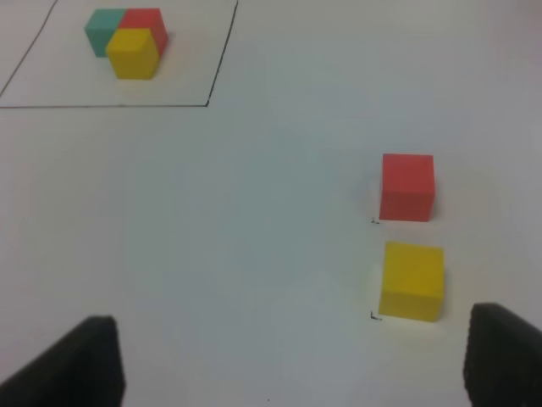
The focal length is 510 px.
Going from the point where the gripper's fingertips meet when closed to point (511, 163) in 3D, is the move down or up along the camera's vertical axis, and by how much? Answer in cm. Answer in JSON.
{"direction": "up", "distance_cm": 6.6}

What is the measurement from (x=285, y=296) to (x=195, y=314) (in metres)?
0.065

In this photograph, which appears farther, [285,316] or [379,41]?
[379,41]

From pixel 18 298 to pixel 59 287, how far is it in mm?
31

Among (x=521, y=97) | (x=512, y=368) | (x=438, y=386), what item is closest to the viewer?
(x=512, y=368)

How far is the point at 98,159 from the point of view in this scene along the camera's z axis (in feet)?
1.514

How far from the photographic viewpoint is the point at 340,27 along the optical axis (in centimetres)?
54.7

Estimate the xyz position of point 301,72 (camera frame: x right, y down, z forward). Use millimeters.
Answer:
(33, -134, 509)

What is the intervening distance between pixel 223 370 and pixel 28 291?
16.6 centimetres

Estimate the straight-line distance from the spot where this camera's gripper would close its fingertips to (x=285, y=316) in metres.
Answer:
0.235

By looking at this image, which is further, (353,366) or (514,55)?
(514,55)

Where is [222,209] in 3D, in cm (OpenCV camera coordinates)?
(-3.8, 0.2, 41.3)

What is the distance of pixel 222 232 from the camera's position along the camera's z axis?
39.9 centimetres

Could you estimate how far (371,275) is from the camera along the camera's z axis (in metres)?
0.363

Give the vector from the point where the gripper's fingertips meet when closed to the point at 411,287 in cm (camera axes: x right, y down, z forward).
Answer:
(8.4, 2.0, 20.2)

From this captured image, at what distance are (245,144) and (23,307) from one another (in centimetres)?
21.9

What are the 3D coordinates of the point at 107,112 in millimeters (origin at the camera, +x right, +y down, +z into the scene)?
(-158, -92, 500)

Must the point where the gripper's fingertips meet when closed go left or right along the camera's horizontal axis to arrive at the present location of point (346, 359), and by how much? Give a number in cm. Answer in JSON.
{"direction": "right", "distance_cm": 4.5}

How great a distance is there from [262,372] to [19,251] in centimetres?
22.1

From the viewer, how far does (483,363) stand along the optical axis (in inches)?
4.70

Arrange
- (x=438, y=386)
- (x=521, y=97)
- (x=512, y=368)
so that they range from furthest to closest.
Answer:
(x=521, y=97) → (x=438, y=386) → (x=512, y=368)

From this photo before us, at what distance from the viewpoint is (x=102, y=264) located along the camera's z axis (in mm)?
393

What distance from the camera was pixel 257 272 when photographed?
374 mm

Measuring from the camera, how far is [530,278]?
349mm

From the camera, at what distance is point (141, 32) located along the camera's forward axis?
49.8 cm

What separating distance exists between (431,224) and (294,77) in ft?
0.685
